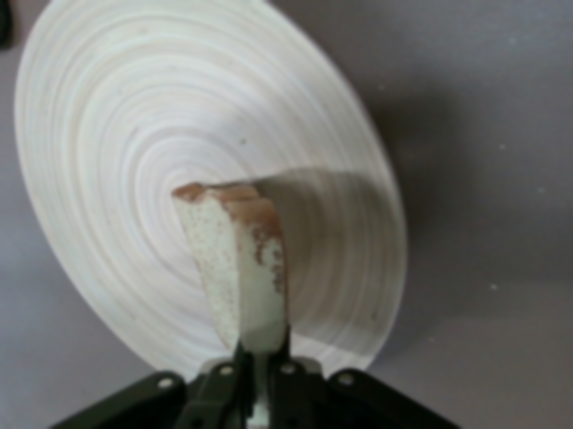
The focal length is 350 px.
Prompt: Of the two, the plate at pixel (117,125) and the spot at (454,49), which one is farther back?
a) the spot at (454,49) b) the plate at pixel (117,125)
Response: b

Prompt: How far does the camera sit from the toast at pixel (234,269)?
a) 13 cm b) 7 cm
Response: a

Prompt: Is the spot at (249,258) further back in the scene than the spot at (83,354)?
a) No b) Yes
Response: a

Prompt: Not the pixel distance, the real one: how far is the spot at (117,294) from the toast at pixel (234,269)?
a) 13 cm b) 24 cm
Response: b

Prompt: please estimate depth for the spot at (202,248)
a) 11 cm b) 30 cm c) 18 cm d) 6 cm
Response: c

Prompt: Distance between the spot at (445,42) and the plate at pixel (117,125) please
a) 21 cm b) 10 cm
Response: a

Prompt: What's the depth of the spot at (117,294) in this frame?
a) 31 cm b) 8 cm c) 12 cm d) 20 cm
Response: a

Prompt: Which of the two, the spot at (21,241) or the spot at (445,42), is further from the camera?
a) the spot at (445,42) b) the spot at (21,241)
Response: b

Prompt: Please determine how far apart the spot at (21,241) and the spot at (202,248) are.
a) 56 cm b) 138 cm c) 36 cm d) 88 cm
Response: c

